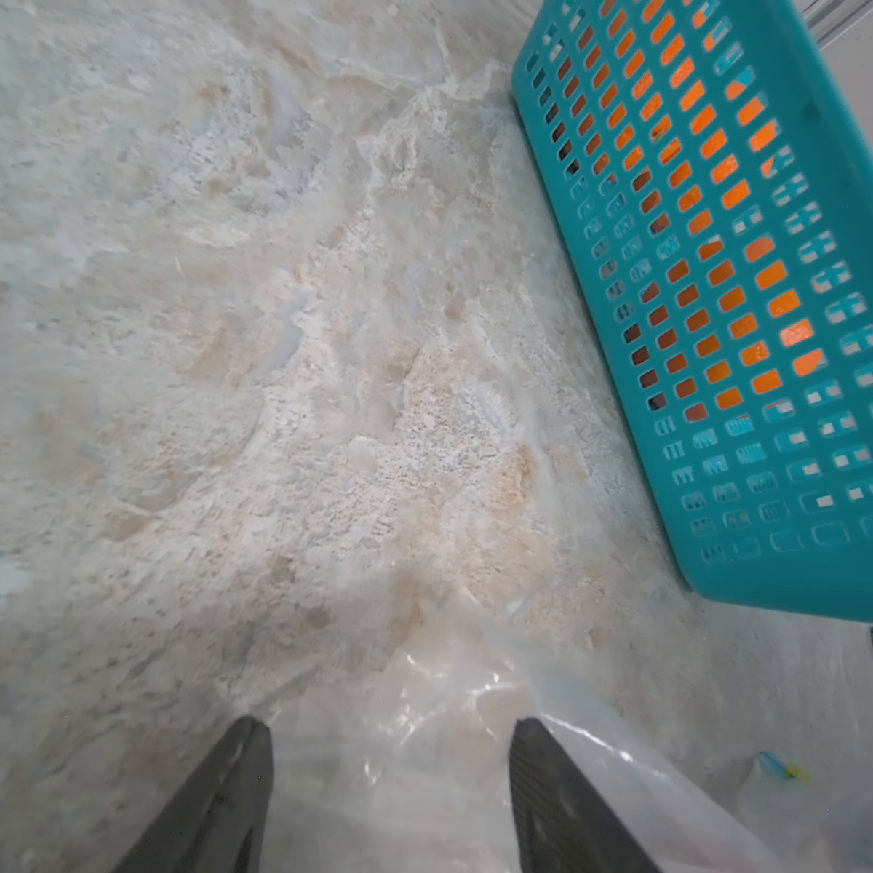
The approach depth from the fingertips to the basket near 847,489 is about 75 millimetres.
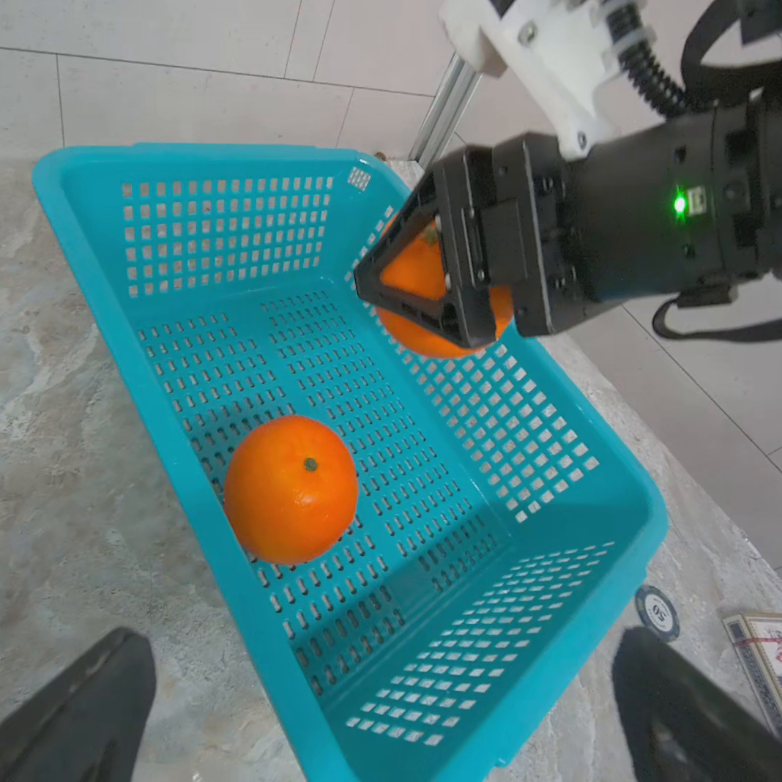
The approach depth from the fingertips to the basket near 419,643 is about 126 millimetres.
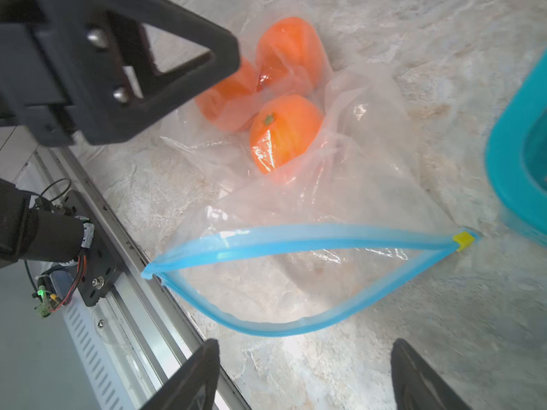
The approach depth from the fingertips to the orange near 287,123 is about 162 millimetres.
